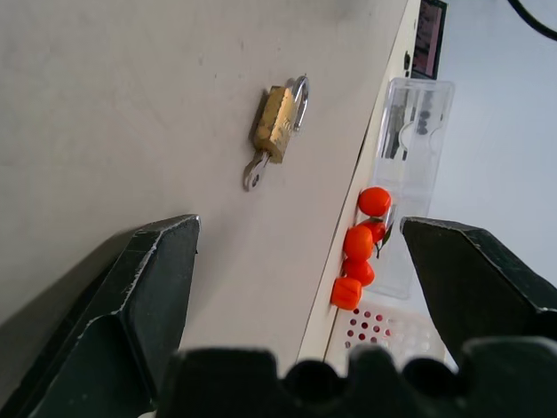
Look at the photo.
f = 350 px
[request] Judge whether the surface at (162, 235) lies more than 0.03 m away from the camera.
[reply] Yes.
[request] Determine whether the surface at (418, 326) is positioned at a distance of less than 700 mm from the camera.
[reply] Yes.
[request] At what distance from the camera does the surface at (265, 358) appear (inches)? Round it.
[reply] 2 in.
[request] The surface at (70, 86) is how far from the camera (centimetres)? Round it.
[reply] 6 cm.
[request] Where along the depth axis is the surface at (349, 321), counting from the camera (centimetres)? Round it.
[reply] 44 cm.
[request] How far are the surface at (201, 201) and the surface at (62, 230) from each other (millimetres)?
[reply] 45 mm.
